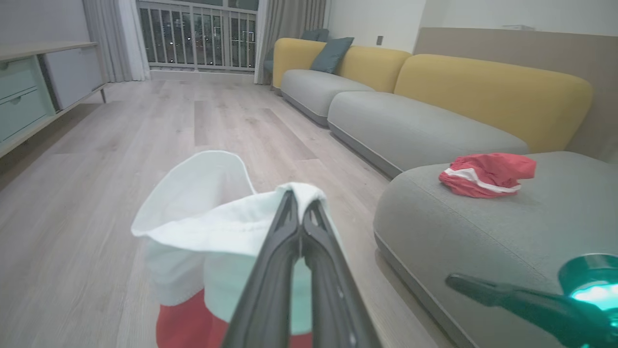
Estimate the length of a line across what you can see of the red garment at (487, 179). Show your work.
Real size ≈ 10.6 cm
Endpoints: (487, 154), (487, 197)
Apparent size = 197 - 154 = 43 px
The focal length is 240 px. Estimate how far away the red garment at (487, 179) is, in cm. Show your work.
Depth = focal length * real size / apparent size = 240 * 10.6 / 43 = 59.2 cm
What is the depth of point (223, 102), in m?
2.622
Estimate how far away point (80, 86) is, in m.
1.641
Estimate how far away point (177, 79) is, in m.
3.576
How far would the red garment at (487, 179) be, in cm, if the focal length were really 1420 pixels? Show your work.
Depth = focal length * real size / apparent size = 1420 * 10.6 / 43 = 350.0 cm
